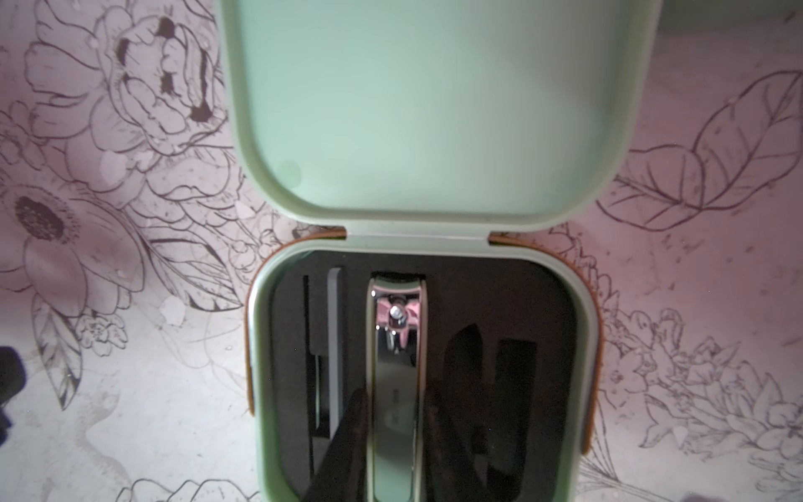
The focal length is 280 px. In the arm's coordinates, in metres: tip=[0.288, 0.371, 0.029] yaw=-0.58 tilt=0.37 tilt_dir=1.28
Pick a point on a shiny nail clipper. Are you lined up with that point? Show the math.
Shiny nail clipper: at (395, 370)
Where the gripper would land: (396, 406)
Gap right in the picture: about 0.000 m
Gap up in the picture: about 0.013 m
Picture right, in the arm's axes = (cos(yaw), sin(yaw)) = (cos(-0.58), sin(-0.58)) = (0.836, -0.548)
Picture up, in the arm's axes = (-sin(yaw), cos(yaw)) = (0.548, 0.836)
Move = gap right * picture right + gap up * picture up = 0.000 * (0.836, -0.548) + 0.013 * (0.548, 0.836) = (0.007, 0.011) m
New position = tip + move = (0.288, 0.371) + (0.007, 0.011) = (0.295, 0.382) m
Length of the move = sqrt(0.007^2 + 0.011^2) = 0.013 m
Lined up (within 0.02 m)? 0.013 < 0.02, so yes
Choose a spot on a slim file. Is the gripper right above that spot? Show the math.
Slim file: at (334, 347)
Where the gripper would land: (396, 406)
Gap right in the picture: about -0.021 m
Gap up in the picture: about 0.018 m
Picture right, in the arm's axes = (cos(yaw), sin(yaw)) = (cos(-0.58), sin(-0.58)) = (0.836, -0.548)
Picture up, in the arm's axes = (-sin(yaw), cos(yaw)) = (0.548, 0.836)
Move = gap right * picture right + gap up * picture up = -0.021 * (0.836, -0.548) + 0.018 * (0.548, 0.836) = (-0.008, 0.027) m
New position = tip + move = (0.288, 0.371) + (-0.008, 0.027) = (0.280, 0.398) m
Length of the move = sqrt((-0.008)^2 + 0.027^2) = 0.028 m
Lined up (within 0.02 m)? 0.028 >= 0.02, so no
